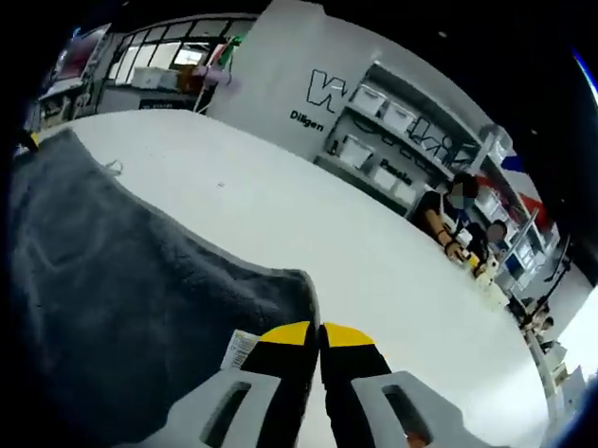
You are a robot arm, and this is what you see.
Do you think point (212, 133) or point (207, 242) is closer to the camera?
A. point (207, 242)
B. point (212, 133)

A

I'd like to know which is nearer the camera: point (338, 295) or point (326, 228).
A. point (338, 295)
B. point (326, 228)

A

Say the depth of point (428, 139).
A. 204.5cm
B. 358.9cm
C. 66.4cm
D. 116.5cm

A

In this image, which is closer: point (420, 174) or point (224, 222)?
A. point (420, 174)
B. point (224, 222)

B

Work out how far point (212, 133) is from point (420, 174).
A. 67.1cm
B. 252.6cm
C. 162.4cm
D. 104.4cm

B

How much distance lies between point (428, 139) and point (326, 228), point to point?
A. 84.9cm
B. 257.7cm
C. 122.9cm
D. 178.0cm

B

